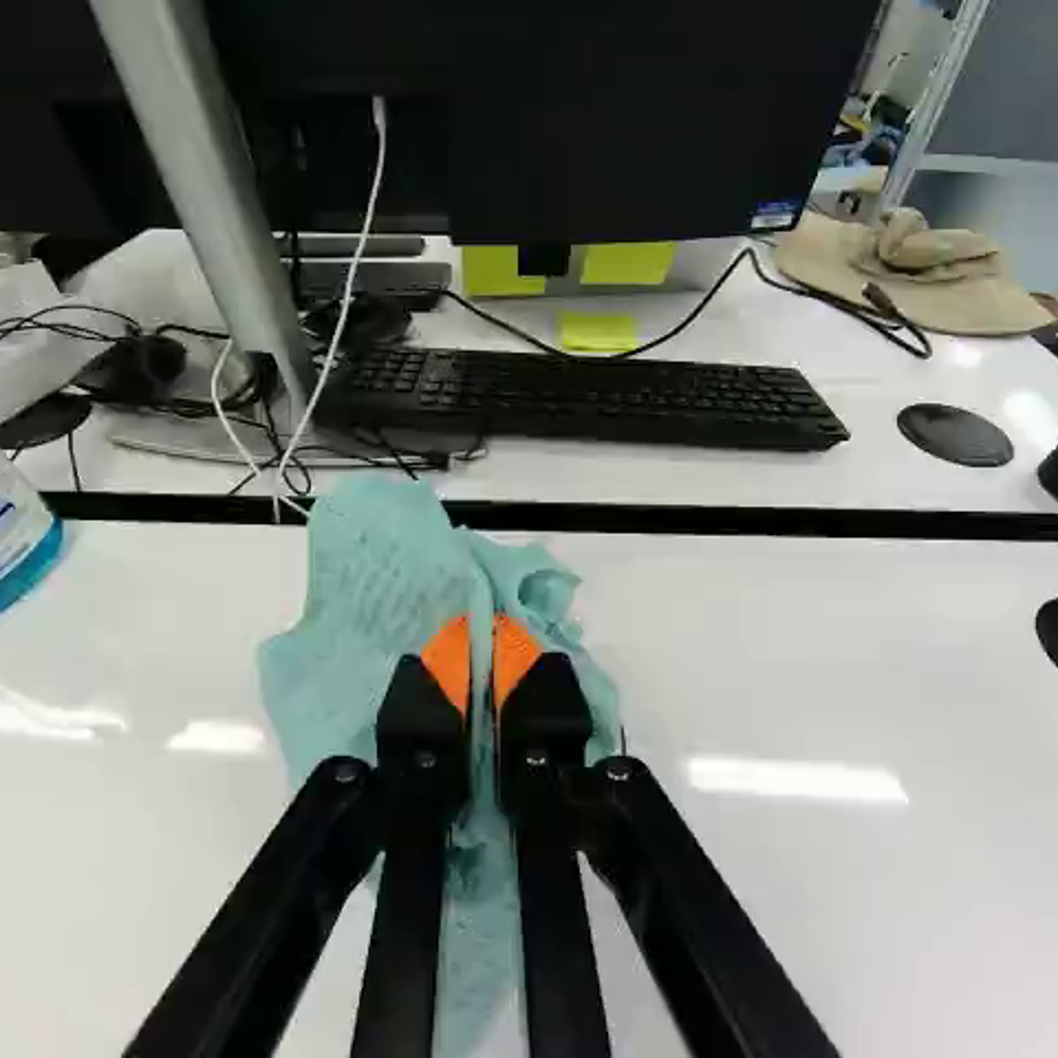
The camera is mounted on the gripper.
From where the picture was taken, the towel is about 190 millimeters away.
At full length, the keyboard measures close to 427 millimeters.
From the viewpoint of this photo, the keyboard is 447 millimeters away.
